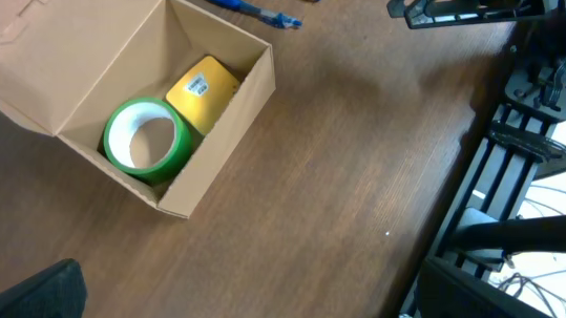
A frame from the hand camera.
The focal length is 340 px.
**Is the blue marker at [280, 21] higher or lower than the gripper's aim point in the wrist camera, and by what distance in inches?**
The blue marker at [280, 21] is 1.3 in up.

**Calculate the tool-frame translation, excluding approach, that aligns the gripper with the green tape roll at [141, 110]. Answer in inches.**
It's 5.3 in to the left and 2.3 in down.

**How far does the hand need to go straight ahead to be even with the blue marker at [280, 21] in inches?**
16.0 in ahead.

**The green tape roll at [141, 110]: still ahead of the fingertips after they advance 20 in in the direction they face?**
no

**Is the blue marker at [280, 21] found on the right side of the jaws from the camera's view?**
yes

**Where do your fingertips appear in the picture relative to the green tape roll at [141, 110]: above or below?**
The fingertips appear below the green tape roll at [141, 110] in the picture.

